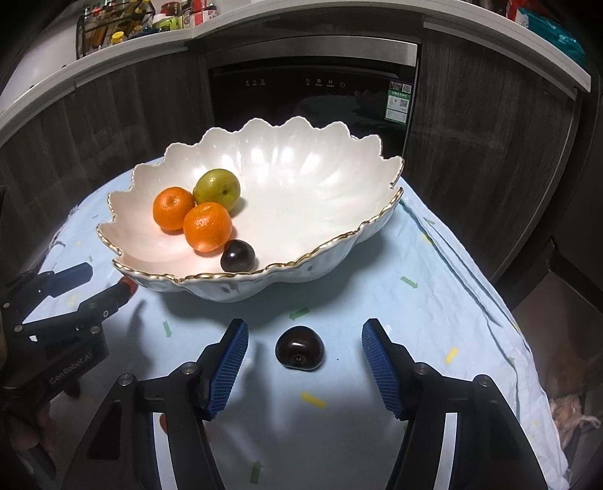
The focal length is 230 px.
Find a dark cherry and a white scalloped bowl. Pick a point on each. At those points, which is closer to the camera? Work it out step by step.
Dark cherry: at (237, 256), depth: about 16.2 cm
White scalloped bowl: at (320, 176), depth: about 25.8 cm
Depths: 16.2 < 25.8
Answer: dark cherry
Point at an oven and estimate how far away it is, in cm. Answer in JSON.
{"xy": [312, 94], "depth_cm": 40.7}
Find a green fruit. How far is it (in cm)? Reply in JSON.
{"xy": [218, 189], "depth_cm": 20.0}
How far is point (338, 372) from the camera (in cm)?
12.9
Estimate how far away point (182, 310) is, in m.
0.160
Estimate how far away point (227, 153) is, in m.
0.283
